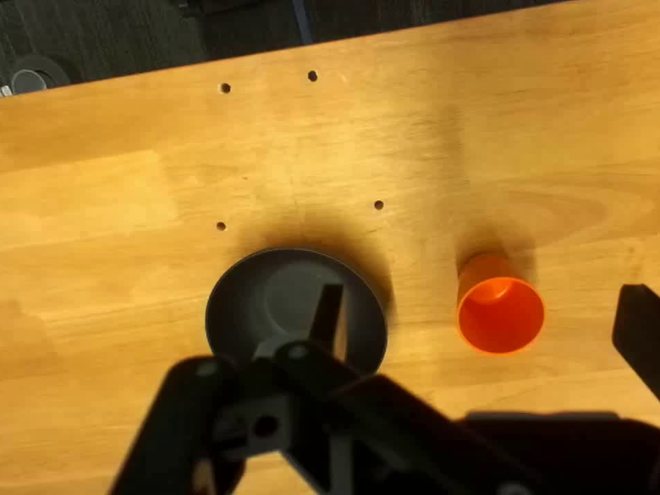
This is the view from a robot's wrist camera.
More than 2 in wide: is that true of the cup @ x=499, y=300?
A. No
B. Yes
B
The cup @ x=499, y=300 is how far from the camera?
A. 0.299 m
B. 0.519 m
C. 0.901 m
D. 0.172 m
B
